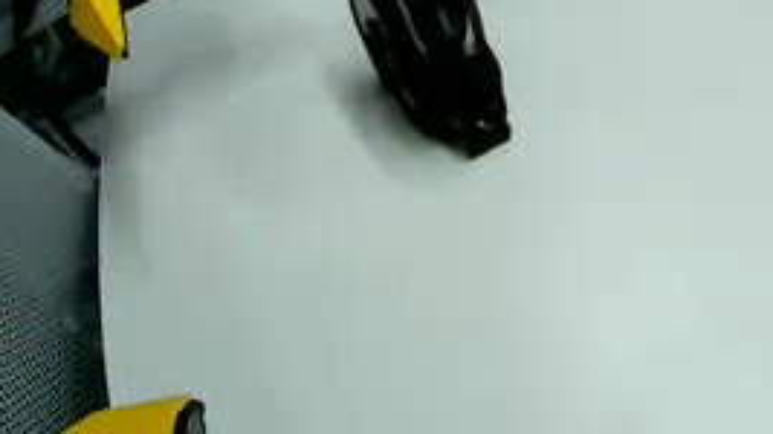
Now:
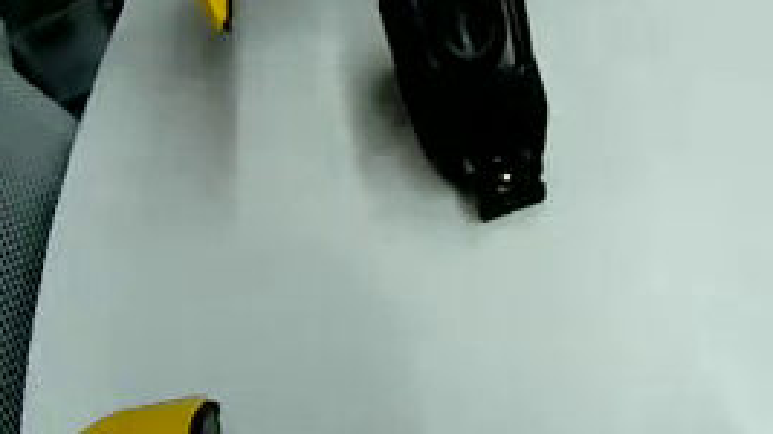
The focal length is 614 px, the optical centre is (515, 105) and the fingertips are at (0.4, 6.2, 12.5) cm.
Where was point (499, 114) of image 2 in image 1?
[470, 78]
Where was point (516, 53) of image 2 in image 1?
[474, 37]
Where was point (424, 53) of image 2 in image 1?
[412, 41]
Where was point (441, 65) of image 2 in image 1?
[427, 47]
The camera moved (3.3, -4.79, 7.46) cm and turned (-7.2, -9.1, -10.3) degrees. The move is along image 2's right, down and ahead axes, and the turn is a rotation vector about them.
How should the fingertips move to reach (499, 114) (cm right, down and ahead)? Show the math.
Same point in image 1: (470, 78)
Lens distortion: small
With the camera's turn undone = (470, 78) rotated by (7.2, 9.1, 10.3) degrees = (580, 1)
Disparity in y = 1 - 114 = -113 px
Pixels from centre = 1 - 105 = -104 px
Depth = (focal length × move down - pixels from centre × move ahead) / disparity = (614 × (-4.79) - (-104) × 7.46) / (-113) = (-2941.06 - (-775.84)) / (-113) = -2165.22 / (-113) = 19.2 cm
Right of the camera = (x - centre x) × depth / focal length = (499 - 515) × 19.2 / 614 = -0.5 cm
Down from the camera = (y - centre y) × depth / focal length = (114 - 105) × 19.2 / 614 = 0.3 cm
From the fingertips = (right, down, depth) - fingertips = (-0.5, 0.3, 19.2) - (0.4, 6.2, 12.5) = (-0.9, -5.9, 6.7) cm
Is that point where the fingertips would close? no
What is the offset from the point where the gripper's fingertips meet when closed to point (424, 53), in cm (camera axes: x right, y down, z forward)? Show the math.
Same point in image 1: (412, 41)
Lens distortion: small
With the camera's turn undone = (412, 41) rotated by (7.2, 9.1, 10.3) degrees = (529, -46)
Disparity in x = 529 - 424 = 105 px
Pixels from centre = 529 - 515 = 14 px
Depth = (focal length × move right - pixels from centre × move ahead) / disparity = (614 × 3.3 - 14 × 7.46) / 105 = (2026.2 - 104.44) / 105 = 1921.76 / 105 = 18.3 cm
Right of the camera = (x - centre x) × depth / focal length = (424 - 515) × 18.3 / 614 = -2.7 cm
Down from the camera = (y - centre y) × depth / focal length = (53 - 105) × 18.3 / 614 = -1.5 cm
From the fingertips = (right, down, depth) - fingertips = (-2.7, -1.5, 18.3) - (0.4, 6.2, 12.5) = (-3.1, -7.7, 5.8) cm
Is that point where the fingertips would close? no
